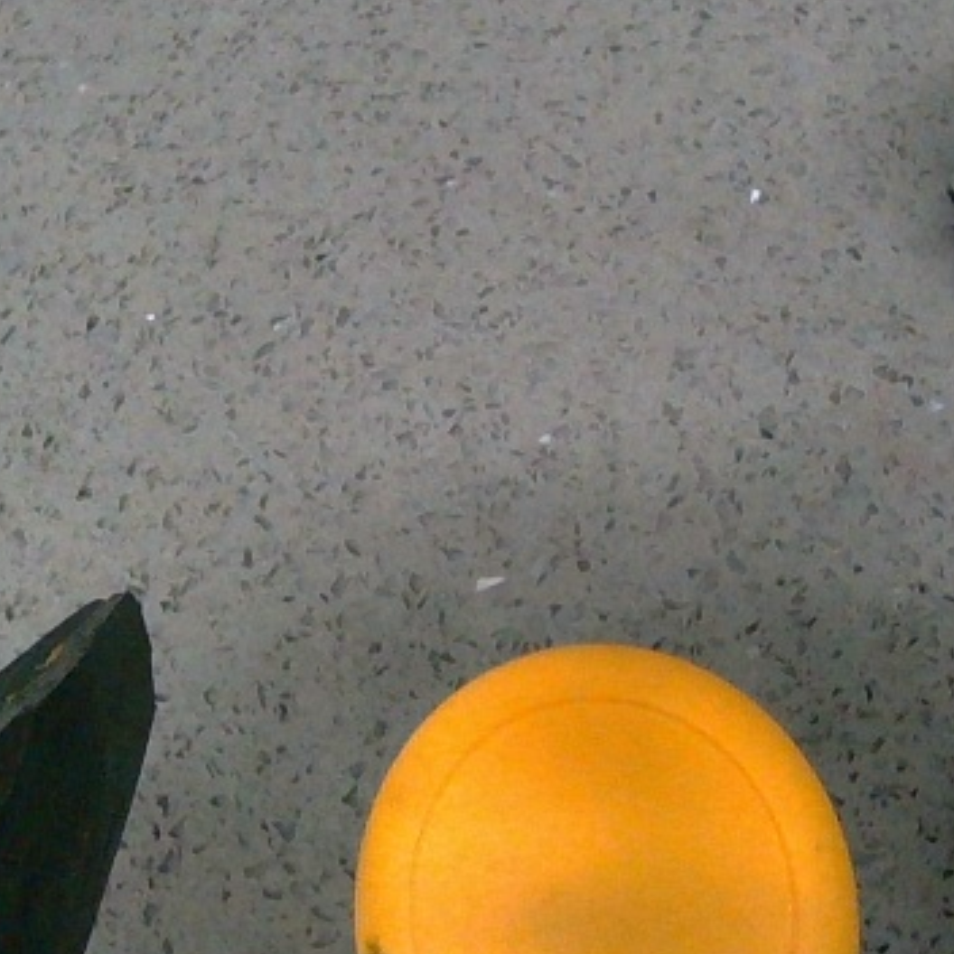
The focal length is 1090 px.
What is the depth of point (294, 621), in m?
0.169
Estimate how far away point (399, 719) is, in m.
0.161
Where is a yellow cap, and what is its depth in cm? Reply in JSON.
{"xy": [605, 849], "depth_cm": 8.0}
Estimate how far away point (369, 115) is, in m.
0.219
